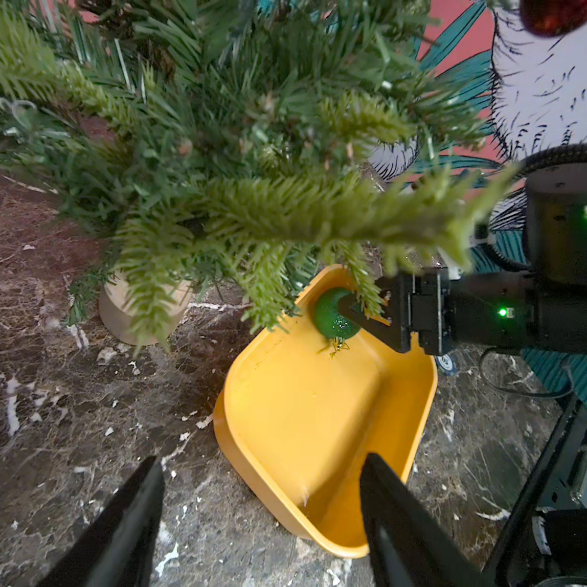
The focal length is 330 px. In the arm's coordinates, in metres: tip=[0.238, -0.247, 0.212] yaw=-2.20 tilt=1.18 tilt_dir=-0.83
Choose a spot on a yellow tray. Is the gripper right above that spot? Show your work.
Yellow tray: at (309, 408)
Spot straight below the gripper: (142, 525)
Gap right in the picture ~ 0.143 m
Gap up in the picture ~ 0.096 m
Picture right, in the arm's axes = (cos(yaw), sin(yaw)) = (cos(-2.20), sin(-2.20)) = (-0.589, -0.808)
Picture up, in the arm's axes = (-sin(yaw), cos(yaw)) = (0.808, -0.589)
Move = gap right * picture right + gap up * picture up = 0.143 * (-0.589, -0.808) + 0.096 * (0.808, -0.589) = (-0.007, -0.172) m
Goal = tip + move = (0.238, -0.247) + (-0.007, -0.172) = (0.231, -0.419) m
Distance to move = sqrt((-0.007)**2 + (-0.172)**2) = 0.172 m
Lined up (within 0.02 m)? 0.172 >= 0.02, so no
